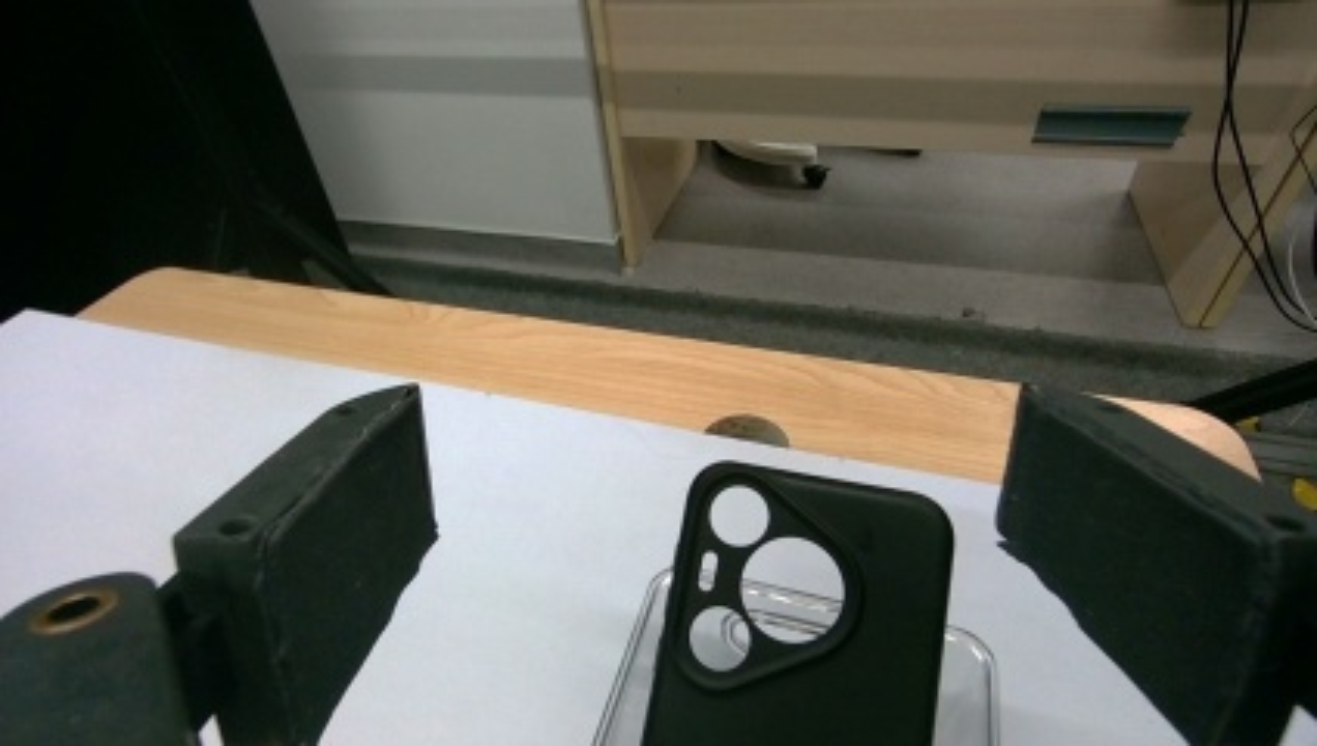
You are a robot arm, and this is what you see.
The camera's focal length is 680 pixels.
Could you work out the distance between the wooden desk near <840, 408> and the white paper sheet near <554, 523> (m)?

0.175 meters

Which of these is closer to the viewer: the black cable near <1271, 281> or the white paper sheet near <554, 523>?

the white paper sheet

